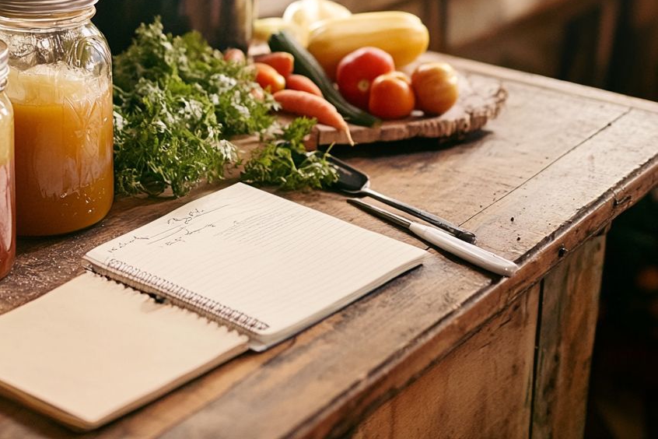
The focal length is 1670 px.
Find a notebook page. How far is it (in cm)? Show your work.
Pixel: (253, 261)
Endpoints: (90, 253), (414, 265)
Size in pixels = √((414 − 90)² + (265 − 253)²) = 324 px
Physical size ≈ 21.0 cm
Distance = focal length × physical size / size in pixels = 1670 × 21.0 / 324 = 108.2 cm
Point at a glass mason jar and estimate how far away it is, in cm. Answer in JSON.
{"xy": [54, 91], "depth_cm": 109.3}
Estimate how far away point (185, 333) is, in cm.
100.3
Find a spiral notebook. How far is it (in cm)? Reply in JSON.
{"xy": [173, 303], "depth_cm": 103.5}
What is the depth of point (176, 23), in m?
1.325
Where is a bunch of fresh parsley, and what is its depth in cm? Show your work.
Pixel: (197, 121)
Endpoints: (113, 80), (333, 180)
Size in pixels = √((333 − 113)² + (180 − 80)²) = 242 px
Physical size ≈ 17.4 cm
Distance = focal length × physical size / size in pixels = 1670 × 17.4 / 242 = 120.1 cm
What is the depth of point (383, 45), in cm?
137.0
